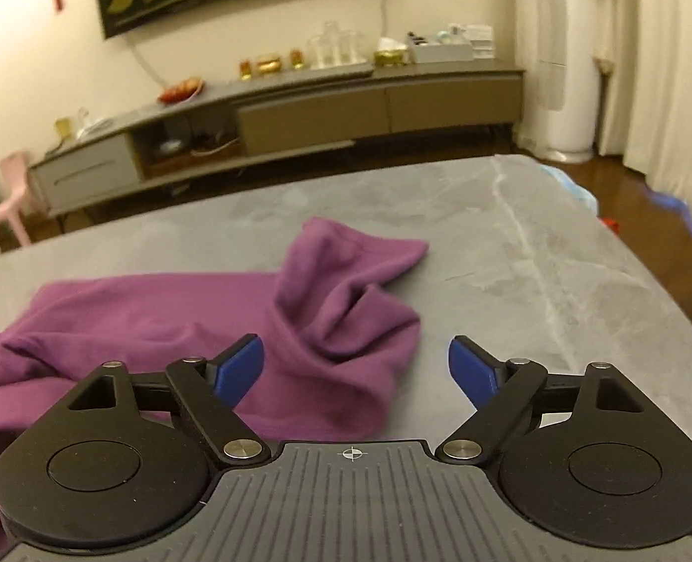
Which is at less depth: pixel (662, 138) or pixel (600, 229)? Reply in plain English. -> Pixel (600, 229) is closer to the camera.
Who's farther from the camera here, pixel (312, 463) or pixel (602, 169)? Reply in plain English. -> The farther one is pixel (602, 169).
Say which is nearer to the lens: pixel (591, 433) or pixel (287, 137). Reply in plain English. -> Pixel (591, 433) is closer to the camera.
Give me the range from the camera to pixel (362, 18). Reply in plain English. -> Approximately 137.1 cm.
